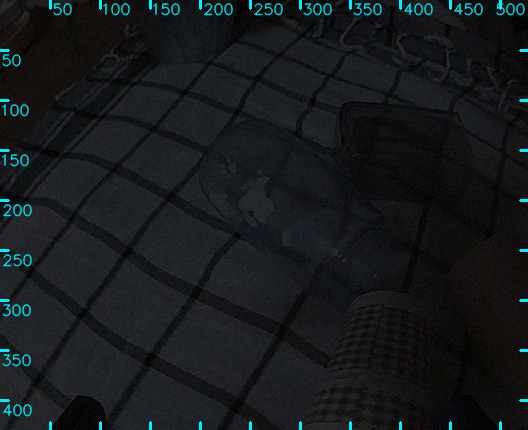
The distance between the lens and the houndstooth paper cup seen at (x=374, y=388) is 165 mm.
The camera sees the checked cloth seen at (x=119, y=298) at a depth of 258 mm.
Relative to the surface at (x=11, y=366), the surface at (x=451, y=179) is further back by 47 mm.
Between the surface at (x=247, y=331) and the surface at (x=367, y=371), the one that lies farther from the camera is the surface at (x=247, y=331).
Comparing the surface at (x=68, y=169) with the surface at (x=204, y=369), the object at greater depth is the surface at (x=68, y=169).
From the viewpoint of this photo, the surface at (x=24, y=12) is 492 mm away.
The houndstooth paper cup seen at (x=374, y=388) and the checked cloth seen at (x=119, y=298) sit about 175 mm from each other.
